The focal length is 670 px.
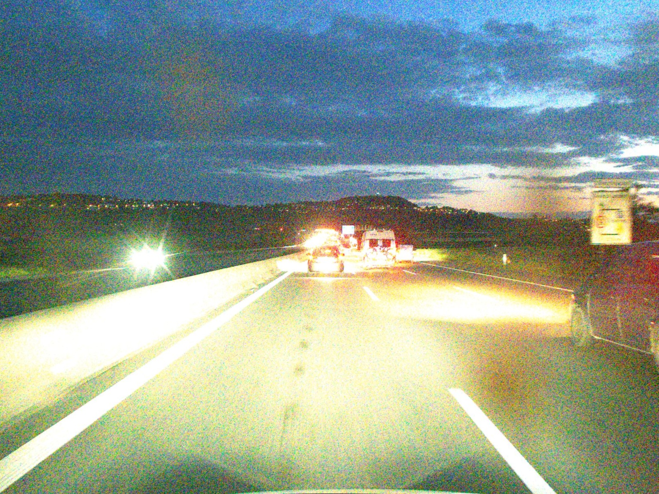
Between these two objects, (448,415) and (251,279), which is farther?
(251,279)

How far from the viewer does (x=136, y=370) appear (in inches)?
314

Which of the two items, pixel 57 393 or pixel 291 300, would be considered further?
pixel 291 300

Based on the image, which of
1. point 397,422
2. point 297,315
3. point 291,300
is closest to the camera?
point 397,422

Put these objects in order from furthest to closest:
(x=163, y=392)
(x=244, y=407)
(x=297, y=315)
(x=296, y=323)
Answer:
(x=297, y=315)
(x=296, y=323)
(x=163, y=392)
(x=244, y=407)

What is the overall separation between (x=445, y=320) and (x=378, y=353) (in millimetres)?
4606

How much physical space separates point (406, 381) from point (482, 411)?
147 centimetres

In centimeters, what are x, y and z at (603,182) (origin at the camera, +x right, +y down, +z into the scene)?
(1442, -323, 3497)

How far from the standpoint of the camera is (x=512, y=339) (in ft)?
35.7

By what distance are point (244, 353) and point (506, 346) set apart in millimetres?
4072

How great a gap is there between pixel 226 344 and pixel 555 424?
5620 mm

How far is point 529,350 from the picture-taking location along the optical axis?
9882 millimetres

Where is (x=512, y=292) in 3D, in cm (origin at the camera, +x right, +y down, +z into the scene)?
(604, 143, 2193)

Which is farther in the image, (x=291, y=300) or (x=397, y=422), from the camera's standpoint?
(x=291, y=300)

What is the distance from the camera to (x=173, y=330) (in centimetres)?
1170

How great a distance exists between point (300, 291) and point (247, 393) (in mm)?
14777

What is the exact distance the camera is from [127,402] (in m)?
6.35

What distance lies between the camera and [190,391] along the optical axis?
22.6 feet

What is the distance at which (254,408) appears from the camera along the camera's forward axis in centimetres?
619

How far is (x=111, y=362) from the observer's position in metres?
8.50

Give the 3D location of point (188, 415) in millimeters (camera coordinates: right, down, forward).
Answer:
(-1262, 1442, 5975)

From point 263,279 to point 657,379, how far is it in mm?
21063

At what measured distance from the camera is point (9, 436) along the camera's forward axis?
5.26 m
